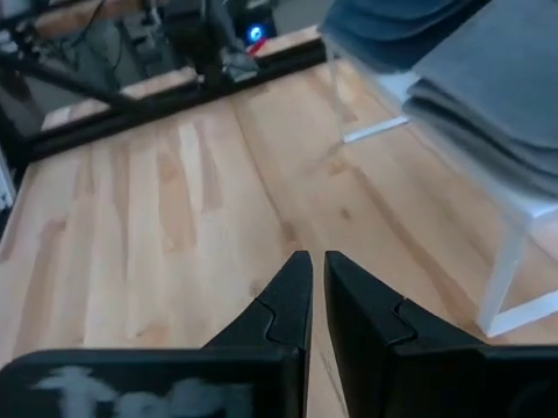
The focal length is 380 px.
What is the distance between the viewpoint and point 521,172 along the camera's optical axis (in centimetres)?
18.9

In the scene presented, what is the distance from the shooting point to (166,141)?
0.65 m

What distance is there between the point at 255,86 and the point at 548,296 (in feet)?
1.89

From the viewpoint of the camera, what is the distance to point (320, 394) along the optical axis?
0.31 m

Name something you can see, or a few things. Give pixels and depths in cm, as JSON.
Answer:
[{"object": "grey cap", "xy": [548, 105], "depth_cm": 17.6}]

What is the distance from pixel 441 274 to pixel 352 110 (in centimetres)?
31.8

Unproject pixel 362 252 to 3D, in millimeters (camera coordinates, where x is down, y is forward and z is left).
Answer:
(46, 396, -88)

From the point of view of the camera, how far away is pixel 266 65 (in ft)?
2.38

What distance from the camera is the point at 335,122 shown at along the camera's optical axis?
57.6 centimetres

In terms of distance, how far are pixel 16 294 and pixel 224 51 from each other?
1.600ft

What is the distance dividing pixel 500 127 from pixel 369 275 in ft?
0.46

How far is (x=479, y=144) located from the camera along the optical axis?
0.20 m

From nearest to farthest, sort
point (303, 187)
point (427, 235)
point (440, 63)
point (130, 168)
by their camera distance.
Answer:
point (440, 63)
point (427, 235)
point (303, 187)
point (130, 168)

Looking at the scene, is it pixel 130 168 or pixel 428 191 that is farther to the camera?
pixel 130 168

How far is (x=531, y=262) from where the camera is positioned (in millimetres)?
343

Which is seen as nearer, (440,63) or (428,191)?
(440,63)

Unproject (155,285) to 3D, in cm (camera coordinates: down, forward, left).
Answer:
(8.6, 42.7, 13.9)

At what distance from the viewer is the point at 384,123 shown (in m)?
0.54
